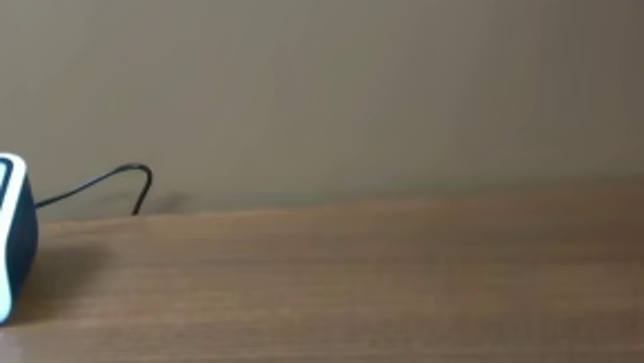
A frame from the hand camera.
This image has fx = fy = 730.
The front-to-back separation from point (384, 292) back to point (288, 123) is thirteen centimetres.
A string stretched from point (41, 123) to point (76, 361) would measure twenty-six centimetres.
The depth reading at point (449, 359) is forty-three centimetres.
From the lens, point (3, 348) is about forty-four centimetres away.
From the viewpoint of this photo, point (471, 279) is fifty-one centimetres away.
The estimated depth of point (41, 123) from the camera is sixty-one centimetres.
